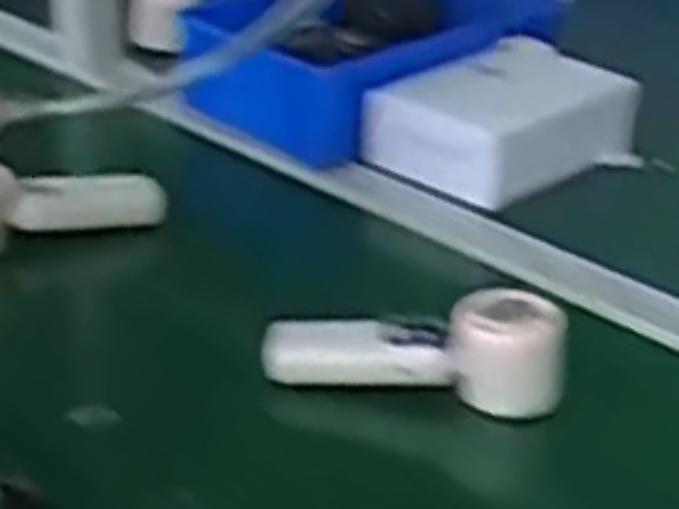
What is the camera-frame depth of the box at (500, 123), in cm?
109.4
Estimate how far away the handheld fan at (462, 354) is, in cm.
81.7
